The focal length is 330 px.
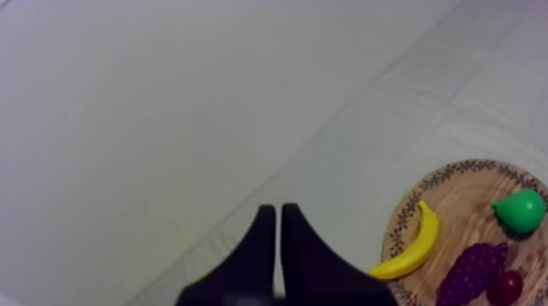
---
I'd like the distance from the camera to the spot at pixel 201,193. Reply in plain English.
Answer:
That's 69.0 centimetres.
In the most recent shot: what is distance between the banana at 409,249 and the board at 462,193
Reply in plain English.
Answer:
Approximately 15.4 centimetres.
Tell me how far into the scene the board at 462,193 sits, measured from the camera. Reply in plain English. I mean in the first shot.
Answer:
Roughly 50.3 centimetres from the viewpoint.
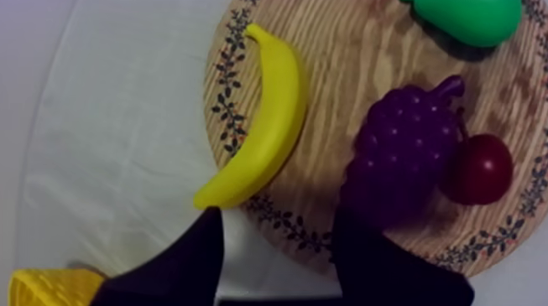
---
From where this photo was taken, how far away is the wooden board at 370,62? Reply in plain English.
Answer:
Roughly 25.0 centimetres.
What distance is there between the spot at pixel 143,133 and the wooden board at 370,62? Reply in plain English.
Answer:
Roughly 23.3 centimetres in a straight line.
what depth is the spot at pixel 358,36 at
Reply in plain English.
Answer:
It's 25.3 centimetres away.
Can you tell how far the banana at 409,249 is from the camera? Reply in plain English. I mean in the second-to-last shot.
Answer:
Depth: 45.3 centimetres.
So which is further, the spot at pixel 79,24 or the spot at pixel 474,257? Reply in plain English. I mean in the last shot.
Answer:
The spot at pixel 79,24 is more distant.
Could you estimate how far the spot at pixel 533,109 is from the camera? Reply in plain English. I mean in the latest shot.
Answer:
Approximately 20.3 centimetres.
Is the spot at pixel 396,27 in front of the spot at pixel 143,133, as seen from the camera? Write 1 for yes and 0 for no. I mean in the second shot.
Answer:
1
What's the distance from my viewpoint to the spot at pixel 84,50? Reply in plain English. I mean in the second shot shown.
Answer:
Estimated at 35.5 centimetres.
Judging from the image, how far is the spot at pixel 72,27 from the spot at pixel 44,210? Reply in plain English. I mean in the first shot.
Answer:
They're about 36.0 centimetres apart.
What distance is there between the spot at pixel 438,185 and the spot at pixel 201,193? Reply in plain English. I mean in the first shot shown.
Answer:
Around 48.1 centimetres, point to point.
